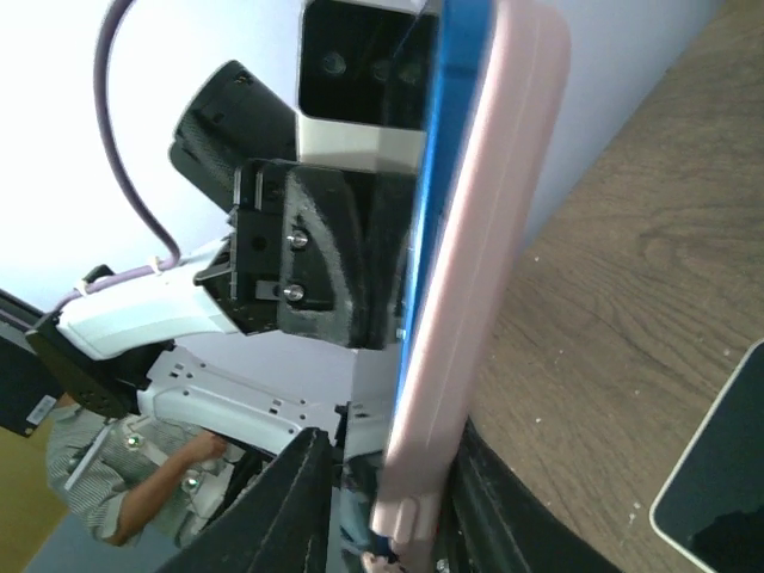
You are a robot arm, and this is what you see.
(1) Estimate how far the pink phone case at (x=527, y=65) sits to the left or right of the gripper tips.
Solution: Approximately 0.8 inches to the right.
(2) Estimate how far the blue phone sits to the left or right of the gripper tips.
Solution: Approximately 0.4 inches to the right.
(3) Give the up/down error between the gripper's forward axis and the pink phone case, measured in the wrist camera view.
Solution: Target offset 2.8 inches up.
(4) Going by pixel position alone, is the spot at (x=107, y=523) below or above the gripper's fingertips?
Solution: In the picture, the spot at (x=107, y=523) is below the gripper's fingertips.
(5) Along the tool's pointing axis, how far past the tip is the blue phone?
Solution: 0.3 inches or so.
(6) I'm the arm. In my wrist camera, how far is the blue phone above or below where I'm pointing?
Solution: I'd say 3.1 inches up.
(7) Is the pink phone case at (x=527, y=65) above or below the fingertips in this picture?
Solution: The pink phone case at (x=527, y=65) appears above the fingertips in the picture.
